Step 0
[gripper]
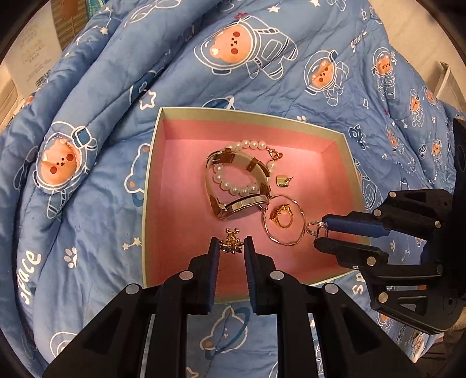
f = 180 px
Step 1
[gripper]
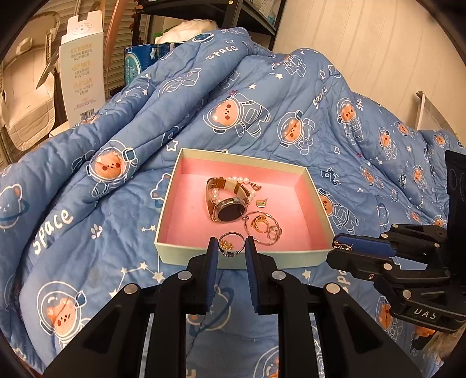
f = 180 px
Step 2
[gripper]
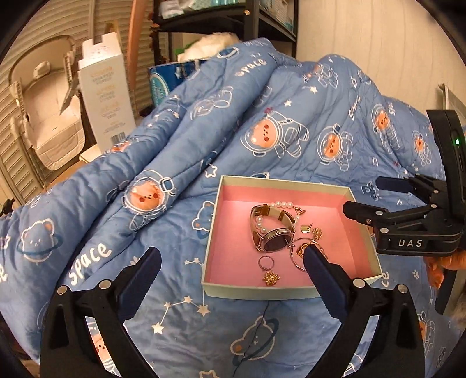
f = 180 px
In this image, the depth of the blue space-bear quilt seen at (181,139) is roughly 233 mm.
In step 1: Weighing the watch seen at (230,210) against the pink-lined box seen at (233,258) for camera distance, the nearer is the pink-lined box.
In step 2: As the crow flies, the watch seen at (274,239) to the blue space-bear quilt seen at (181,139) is 179 mm.
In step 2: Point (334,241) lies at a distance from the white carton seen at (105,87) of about 547 mm.
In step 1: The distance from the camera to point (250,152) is 324 mm.
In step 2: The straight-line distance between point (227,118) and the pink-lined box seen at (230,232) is 167 mm.
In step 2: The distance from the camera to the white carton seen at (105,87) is 275 mm.
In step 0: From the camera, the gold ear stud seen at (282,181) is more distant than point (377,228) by 84 mm.
